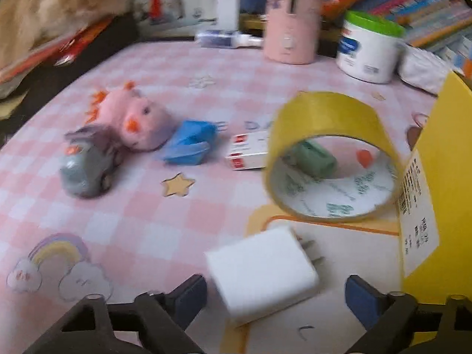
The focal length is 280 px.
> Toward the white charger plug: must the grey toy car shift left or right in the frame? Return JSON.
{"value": "right"}
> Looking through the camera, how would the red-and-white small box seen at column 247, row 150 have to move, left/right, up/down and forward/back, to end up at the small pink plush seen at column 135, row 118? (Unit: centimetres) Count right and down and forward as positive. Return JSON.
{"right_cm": -9.5, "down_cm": -2.9, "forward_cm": -1.2}
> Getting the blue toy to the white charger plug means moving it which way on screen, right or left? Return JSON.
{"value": "right"}
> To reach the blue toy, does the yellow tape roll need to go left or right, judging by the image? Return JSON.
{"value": "left"}
